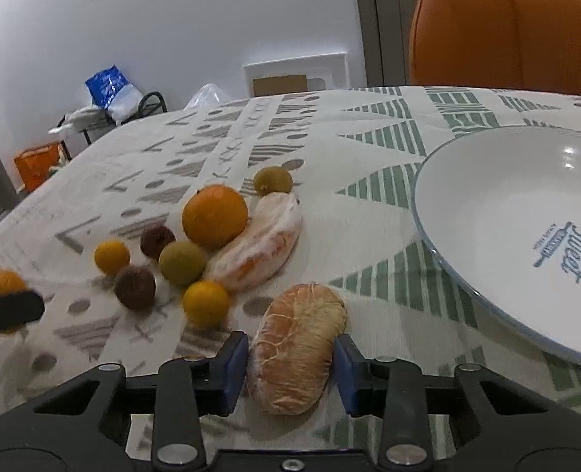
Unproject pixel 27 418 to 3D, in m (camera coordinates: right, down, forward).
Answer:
(-0.050, 0.034, 0.056)

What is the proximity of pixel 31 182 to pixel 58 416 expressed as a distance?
2712mm

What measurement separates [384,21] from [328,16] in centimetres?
23.6

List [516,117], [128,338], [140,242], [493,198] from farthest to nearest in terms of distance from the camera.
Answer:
[516,117] > [140,242] > [493,198] > [128,338]

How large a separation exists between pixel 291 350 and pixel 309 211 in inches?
5.63

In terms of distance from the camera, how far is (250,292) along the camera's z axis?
21.3 cm

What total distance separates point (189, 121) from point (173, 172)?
16.3cm

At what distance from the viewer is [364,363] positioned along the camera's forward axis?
99 millimetres

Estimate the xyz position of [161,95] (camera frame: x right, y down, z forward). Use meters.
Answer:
(-0.649, -0.709, 1.800)

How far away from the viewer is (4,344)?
20.5 cm

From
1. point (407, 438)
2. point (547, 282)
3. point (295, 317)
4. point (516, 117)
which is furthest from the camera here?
point (516, 117)

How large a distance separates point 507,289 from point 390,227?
0.082 m

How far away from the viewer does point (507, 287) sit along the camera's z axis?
0.573 feet

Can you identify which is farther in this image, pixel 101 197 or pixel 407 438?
pixel 101 197

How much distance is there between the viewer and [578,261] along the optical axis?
0.578 ft

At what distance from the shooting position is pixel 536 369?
5.46 inches

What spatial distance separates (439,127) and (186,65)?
1669 mm

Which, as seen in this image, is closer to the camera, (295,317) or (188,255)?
(295,317)

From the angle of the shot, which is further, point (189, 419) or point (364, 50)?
point (364, 50)

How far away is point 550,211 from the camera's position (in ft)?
0.697

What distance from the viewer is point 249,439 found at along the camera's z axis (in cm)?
14.2

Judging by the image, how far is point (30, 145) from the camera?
7.047 ft

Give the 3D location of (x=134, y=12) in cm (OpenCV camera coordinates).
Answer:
(-75.2, -108.5, 155.3)
